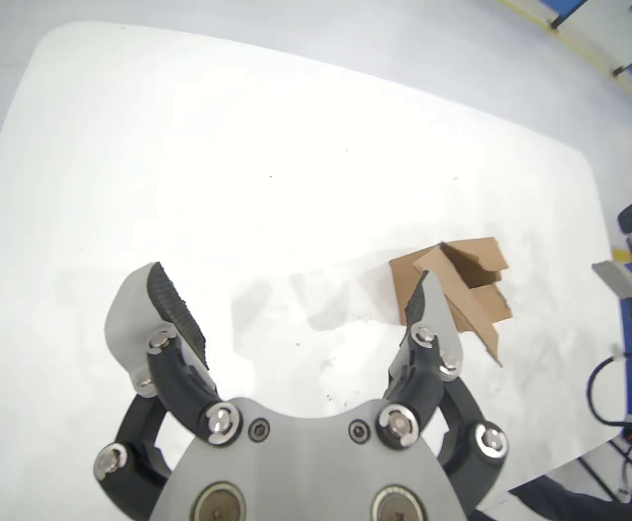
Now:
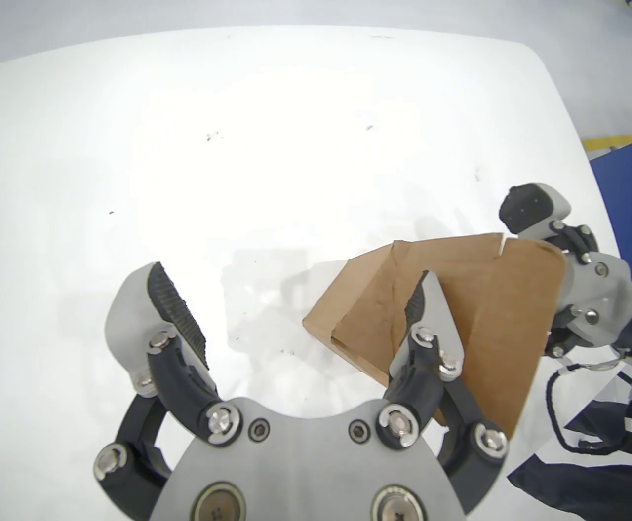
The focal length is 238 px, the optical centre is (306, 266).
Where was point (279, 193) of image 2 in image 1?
[385, 203]
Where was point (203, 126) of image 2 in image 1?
[345, 139]
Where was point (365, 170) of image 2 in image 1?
[446, 207]
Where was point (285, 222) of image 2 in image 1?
[384, 225]
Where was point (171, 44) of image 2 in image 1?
[336, 76]
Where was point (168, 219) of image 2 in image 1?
[307, 194]
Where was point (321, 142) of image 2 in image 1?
[420, 177]
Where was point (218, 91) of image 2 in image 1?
[360, 119]
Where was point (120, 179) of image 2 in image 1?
[283, 156]
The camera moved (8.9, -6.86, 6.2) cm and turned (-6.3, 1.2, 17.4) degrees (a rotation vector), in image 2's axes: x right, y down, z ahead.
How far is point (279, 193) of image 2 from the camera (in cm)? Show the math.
In image 1: (385, 203)
Lens distortion: small
With the camera's turn undone = (385, 203) rotated by (6.3, -1.2, -17.4) degrees = (356, 154)
Disparity in x = 356 − 279 = 77 px
Pixels from centre = 356 − 306 = 50 px
Depth = (focal length × move right − pixels from centre × move ahead) ÷ disparity = (238 × 8.9 − 50 × 6.2) ÷ 77 = (2118.2 − 310) ÷ 77 = 1808.2 ÷ 77 = 23.5 cm
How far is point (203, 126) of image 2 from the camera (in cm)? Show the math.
In image 1: (345, 139)
Lens distortion: small
With the camera's turn undone = (345, 139) rotated by (6.3, -1.2, -17.4) degrees = (296, 98)
Disparity in x = 296 − 203 = 93 px
Pixels from centre = 296 − 306 = -10 px
Depth = (focal length × move right − pixels from centre × move ahead) ÷ disparity = (238 × 8.9 − (-10) × 6.2) ÷ 93 = (2118.2 − (-62)) ÷ 93 = 2180.2 ÷ 93 = 23.4 cm
